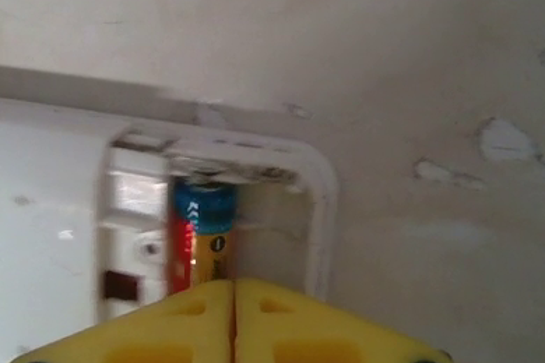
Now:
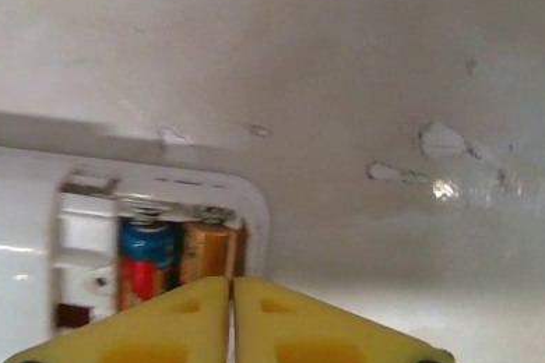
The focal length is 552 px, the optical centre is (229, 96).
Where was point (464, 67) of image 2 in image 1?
[537, 57]
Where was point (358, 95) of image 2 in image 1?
[410, 80]
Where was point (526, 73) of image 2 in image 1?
out of view
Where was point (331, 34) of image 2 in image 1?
[384, 8]
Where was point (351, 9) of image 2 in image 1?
out of view
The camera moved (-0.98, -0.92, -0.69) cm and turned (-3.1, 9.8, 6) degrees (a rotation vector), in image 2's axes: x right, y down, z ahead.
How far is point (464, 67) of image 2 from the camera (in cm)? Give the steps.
Same point in image 1: (537, 57)
Lens distortion: small
Without the rotation = (537, 57) rotated by (3.1, -9.8, -6) degrees = (418, 6)
Parallax in y = 6 - 67 = -61 px
Pixels from centre = 6 - 96 = -90 px
Depth = (focal length · move down - pixels from centre · move ahead) / parallax = (552 · (-0.92) - (-90) · (-0.69)) / (-61) = (-507.84 - 62.1) / (-61) = -569.94 / (-61) = 9.3 cm
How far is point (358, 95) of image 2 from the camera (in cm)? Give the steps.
Same point in image 1: (410, 80)
Lens distortion: small
Without the rotation = (410, 80) rotated by (3.1, -9.8, -6) degrees = (307, 38)
Parallax in y = 38 - 95 = -57 px
Pixels from centre = 38 - 96 = -58 px
Depth = (focal length · move down - pixels from centre · move ahead) / parallax = (552 · (-0.92) - (-58) · (-0.69)) / (-57) = (-507.84 - 40.02) / (-57) = -547.86 / (-57) = 9.6 cm
